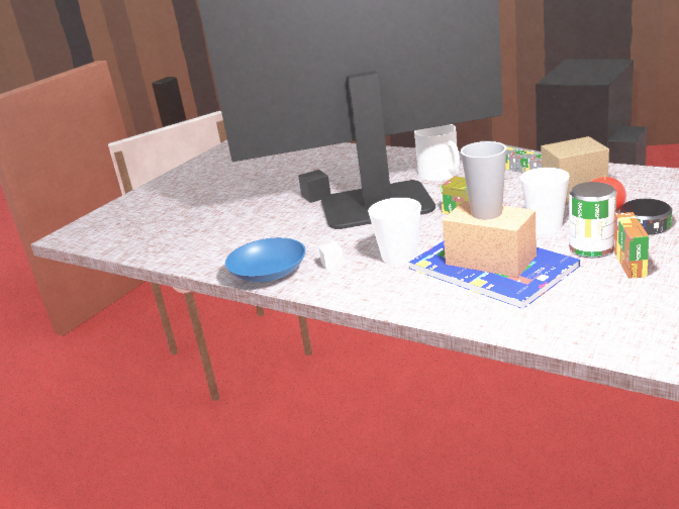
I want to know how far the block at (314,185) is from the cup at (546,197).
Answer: 0.51 m
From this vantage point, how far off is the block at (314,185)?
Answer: 1.62 m
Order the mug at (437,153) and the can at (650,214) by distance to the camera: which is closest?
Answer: the can
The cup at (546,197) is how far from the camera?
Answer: 1.32 m
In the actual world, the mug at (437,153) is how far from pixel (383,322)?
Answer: 0.57 m
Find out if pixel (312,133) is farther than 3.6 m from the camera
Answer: no
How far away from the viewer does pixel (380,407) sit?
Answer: 2.45 m
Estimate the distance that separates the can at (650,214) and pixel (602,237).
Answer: 0.12 m
